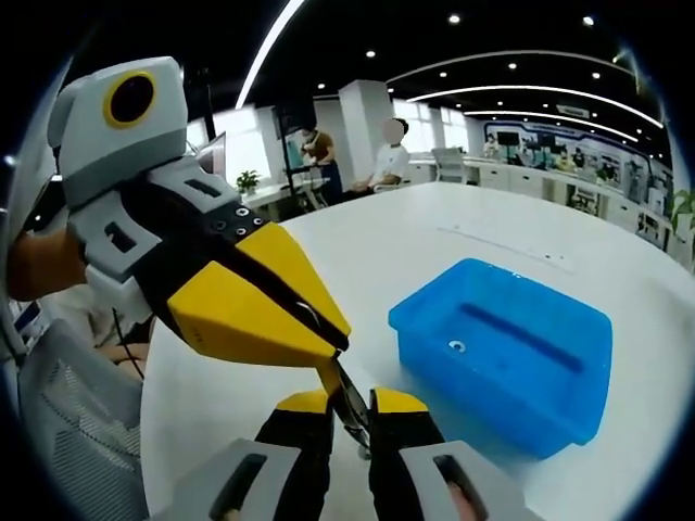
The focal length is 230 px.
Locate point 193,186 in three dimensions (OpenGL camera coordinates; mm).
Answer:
(-72, 41, -81)

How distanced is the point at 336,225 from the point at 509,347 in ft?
1.581

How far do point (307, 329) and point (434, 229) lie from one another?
1.446ft

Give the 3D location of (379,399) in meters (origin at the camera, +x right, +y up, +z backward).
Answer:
(0.013, -0.054, -0.089)

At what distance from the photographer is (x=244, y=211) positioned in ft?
0.270

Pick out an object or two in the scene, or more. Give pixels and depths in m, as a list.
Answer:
- blue container (479, 397): 0.114 m
- table (434, 250): 0.363 m
- tweezers (344, 397): 0.082 m

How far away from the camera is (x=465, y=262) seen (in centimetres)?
21.0

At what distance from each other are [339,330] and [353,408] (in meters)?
0.043

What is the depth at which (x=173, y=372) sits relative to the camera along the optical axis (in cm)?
19.7

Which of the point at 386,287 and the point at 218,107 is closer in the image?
the point at 386,287

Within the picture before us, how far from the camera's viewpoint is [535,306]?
158 mm

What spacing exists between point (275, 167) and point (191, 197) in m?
4.520

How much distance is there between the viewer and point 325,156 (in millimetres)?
2273

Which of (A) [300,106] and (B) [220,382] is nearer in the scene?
(B) [220,382]

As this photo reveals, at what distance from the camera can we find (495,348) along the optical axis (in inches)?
6.72

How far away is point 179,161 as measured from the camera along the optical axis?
0.089 m

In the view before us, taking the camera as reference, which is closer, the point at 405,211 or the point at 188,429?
the point at 188,429

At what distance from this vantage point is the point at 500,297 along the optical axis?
0.628ft
